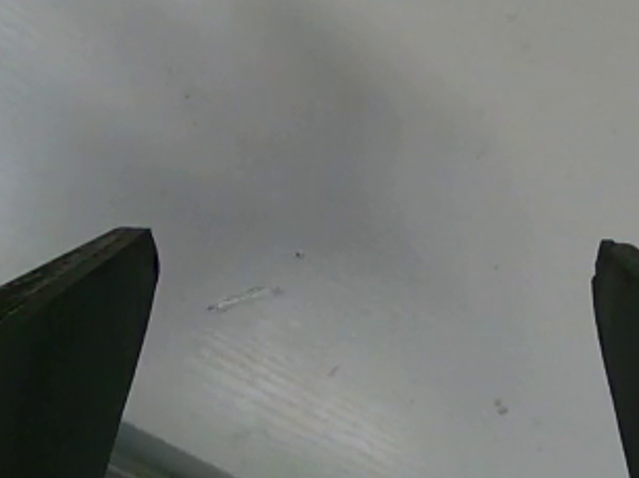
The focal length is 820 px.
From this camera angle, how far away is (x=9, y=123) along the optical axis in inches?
10.50

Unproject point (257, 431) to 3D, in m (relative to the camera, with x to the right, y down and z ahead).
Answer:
(-0.023, 0.074, 0.330)

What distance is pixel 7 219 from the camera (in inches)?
10.97

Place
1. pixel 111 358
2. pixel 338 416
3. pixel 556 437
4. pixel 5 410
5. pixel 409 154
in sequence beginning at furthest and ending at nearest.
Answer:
pixel 556 437, pixel 338 416, pixel 409 154, pixel 111 358, pixel 5 410

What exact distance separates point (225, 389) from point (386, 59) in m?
0.14

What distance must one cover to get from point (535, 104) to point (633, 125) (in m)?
0.04

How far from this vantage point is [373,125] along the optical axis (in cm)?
29.0

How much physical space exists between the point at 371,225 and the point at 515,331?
8.2cm

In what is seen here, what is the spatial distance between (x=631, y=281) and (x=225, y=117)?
18.3cm

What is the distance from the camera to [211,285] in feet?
0.99

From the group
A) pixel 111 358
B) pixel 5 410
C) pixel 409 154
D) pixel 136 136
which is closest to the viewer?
pixel 5 410

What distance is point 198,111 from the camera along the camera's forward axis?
276 millimetres

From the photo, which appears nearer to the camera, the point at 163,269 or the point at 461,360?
the point at 163,269

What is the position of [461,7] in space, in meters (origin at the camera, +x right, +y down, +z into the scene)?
(0.050, -0.082, 0.279)

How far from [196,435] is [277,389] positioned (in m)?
0.04

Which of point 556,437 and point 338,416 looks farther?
point 556,437

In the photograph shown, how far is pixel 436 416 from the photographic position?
34.5 cm

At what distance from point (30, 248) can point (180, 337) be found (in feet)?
0.20

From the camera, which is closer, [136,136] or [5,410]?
[5,410]

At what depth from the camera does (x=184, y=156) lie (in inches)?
11.08

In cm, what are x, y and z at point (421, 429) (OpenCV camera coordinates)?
(4.3, 7.9, 34.6)

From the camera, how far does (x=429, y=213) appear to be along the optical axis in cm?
30.8

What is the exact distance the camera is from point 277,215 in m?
0.30
